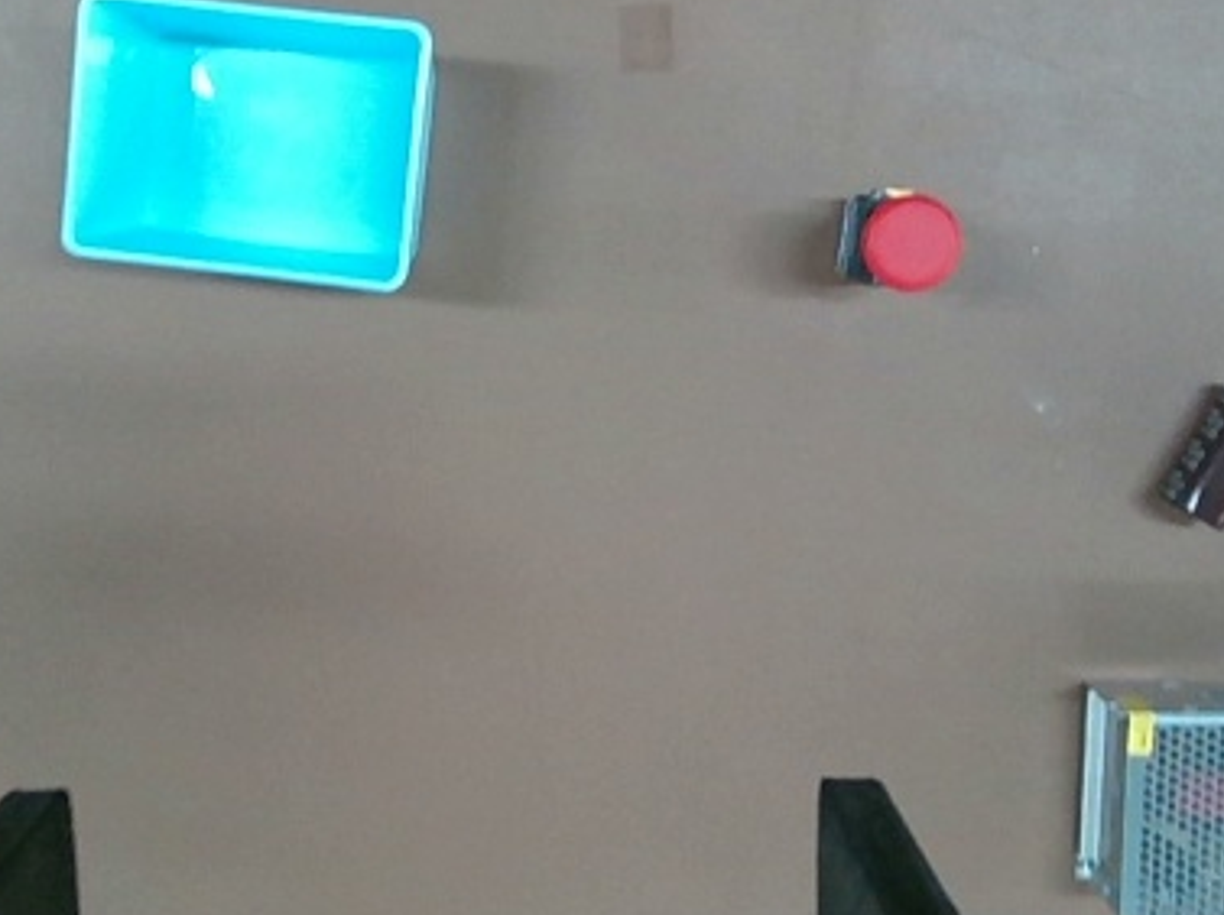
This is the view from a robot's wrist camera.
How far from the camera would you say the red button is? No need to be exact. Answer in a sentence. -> Looking through the camera, the red button is about 492 mm away.
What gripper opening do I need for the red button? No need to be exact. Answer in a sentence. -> The span of the red button from edge to edge is 39 mm.
